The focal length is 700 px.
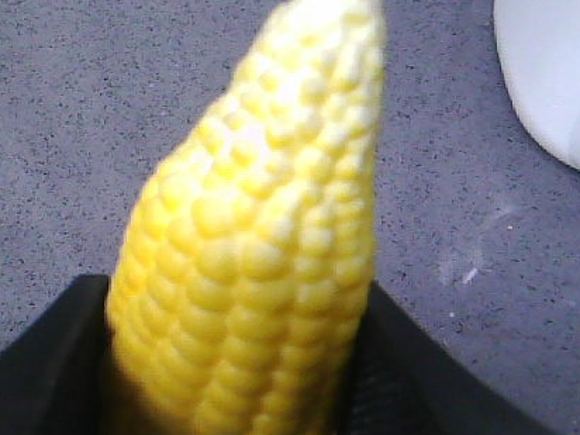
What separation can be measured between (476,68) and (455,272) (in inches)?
6.72

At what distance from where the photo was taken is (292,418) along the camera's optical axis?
103mm

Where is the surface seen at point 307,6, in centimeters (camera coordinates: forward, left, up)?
(9.6, -0.3, 3.0)

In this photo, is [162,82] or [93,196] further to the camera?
[162,82]

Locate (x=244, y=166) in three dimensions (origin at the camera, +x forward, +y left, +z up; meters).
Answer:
(0.093, 0.006, 0.007)

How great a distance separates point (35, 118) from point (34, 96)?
0.022 metres

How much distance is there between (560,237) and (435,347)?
0.406 meters

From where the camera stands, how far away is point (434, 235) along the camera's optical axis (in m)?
0.471

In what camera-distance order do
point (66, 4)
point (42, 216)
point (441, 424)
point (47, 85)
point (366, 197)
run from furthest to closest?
point (66, 4), point (47, 85), point (42, 216), point (366, 197), point (441, 424)

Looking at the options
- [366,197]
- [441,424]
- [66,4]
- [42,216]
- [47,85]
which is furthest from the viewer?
[66,4]

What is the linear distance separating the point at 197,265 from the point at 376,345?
0.086 ft

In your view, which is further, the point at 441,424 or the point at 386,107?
the point at 386,107

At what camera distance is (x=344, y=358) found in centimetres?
10.4

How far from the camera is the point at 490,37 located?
1.814ft

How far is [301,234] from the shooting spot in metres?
0.093

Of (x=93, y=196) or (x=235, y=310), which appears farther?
(x=93, y=196)

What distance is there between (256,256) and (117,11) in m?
0.503

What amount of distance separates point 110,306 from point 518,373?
14.59 inches

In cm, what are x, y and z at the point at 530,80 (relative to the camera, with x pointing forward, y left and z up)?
(46.2, -15.4, 8.9)

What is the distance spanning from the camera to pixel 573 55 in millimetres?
415

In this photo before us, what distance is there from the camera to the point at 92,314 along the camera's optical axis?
9.9cm

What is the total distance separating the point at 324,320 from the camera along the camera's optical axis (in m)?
0.098

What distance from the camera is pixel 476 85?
0.529 meters
